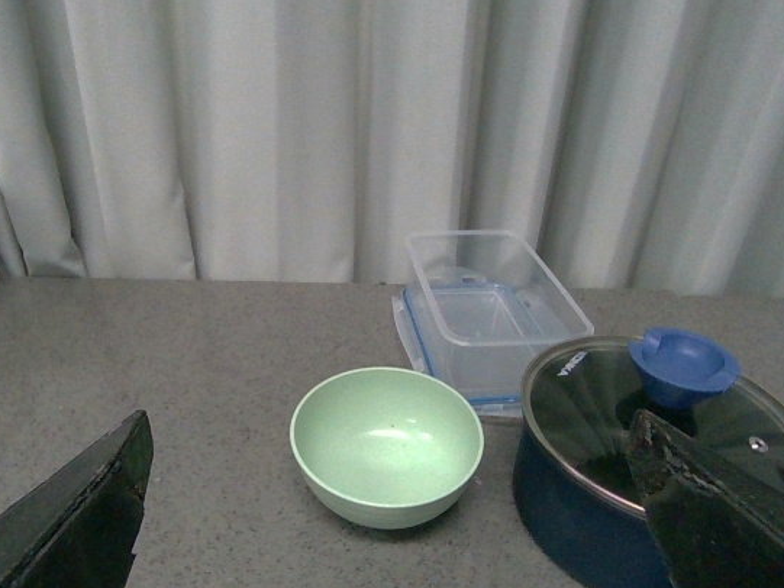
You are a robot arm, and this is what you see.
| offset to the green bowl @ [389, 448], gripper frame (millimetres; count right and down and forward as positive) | [36, 261, 257] |
